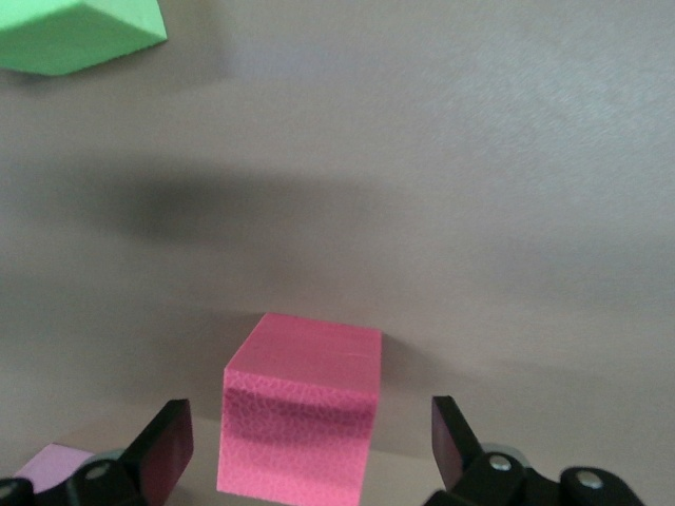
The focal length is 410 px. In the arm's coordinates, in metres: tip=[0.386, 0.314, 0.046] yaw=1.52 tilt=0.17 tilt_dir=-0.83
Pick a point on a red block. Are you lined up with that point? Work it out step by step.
Red block: at (301, 416)
Spot straight below the gripper: (313, 403)
Offset right in the image ≈ -0.004 m
Offset up in the image ≈ -0.001 m
Image right, in the arm's axes = (cos(yaw), sin(yaw)) = (cos(1.52), sin(1.52)) = (0.051, 0.999)
Image up, in the arm's axes = (-sin(yaw), cos(yaw)) = (-0.999, 0.051)
Move = offset right * image right + offset up * image up = -0.004 * (0.051, 0.999) + (-0.001) * (-0.999, 0.051) = (0.001, -0.004) m
New position = tip + move = (0.386, 0.314) + (0.001, -0.004) = (0.387, 0.310) m
Length of the move = sqrt(0.001^2 + (-0.004)^2) = 0.004 m
Lined up (within 0.02 m)? 0.004 < 0.02, so yes
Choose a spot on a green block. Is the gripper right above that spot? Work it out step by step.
Green block: at (79, 32)
Spot straight below the gripper: (313, 403)
Offset right in the image ≈ -0.087 m
Offset up in the image ≈ 0.144 m
Image right, in the arm's axes = (cos(yaw), sin(yaw)) = (cos(1.52), sin(1.52)) = (0.051, 0.999)
Image up, in the arm's axes = (-sin(yaw), cos(yaw)) = (-0.999, 0.051)
Move = offset right * image right + offset up * image up = -0.087 * (0.051, 0.999) + 0.144 * (-0.999, 0.051) = (-0.148, -0.080) m
New position = tip + move = (0.386, 0.314) + (-0.148, -0.080) = (0.238, 0.234) m
Length of the move = sqrt((-0.148)^2 + (-0.080)^2) = 0.168 m
Lined up (within 0.02 m)? 0.168 >= 0.02, so no
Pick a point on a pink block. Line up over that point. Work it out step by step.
Pink block: at (53, 464)
Spot straight below the gripper: (313, 403)
Offset right in the image ≈ -0.165 m
Offset up in the image ≈ -0.078 m
Image right, in the arm's axes = (cos(yaw), sin(yaw)) = (cos(1.52), sin(1.52)) = (0.051, 0.999)
Image up, in the arm's axes = (-sin(yaw), cos(yaw)) = (-0.999, 0.051)
Move = offset right * image right + offset up * image up = -0.165 * (0.051, 0.999) + (-0.078) * (-0.999, 0.051) = (0.070, -0.169) m
New position = tip + move = (0.386, 0.314) + (0.070, -0.169) = (0.456, 0.145) m
Length of the move = sqrt(0.070^2 + (-0.169)^2) = 0.183 m
Lined up before the move (within 0.02 m)? 0.183 >= 0.02, so no
